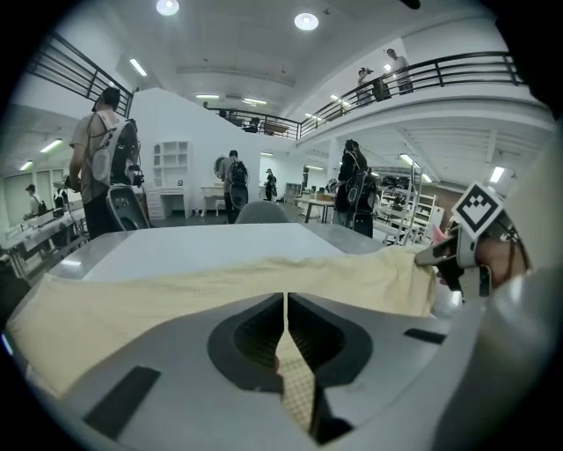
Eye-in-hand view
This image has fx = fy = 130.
In this image, is pixel x=215, y=210 over 1.5 m away from the camera? Return JSON.
Answer: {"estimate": true}
Pixel x=280, y=134 is how far from pixel x=184, y=156? Report lengths in m. Return JSON.
Answer: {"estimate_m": 4.03}
Need the closer of pixel x=184, y=156 and pixel x=251, y=119 to the camera. Return JSON.
Answer: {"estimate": "pixel x=184, y=156"}
Pixel x=223, y=121 to pixel x=382, y=181, how far? Report lengths in m. Return JSON.
Answer: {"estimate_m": 4.10}
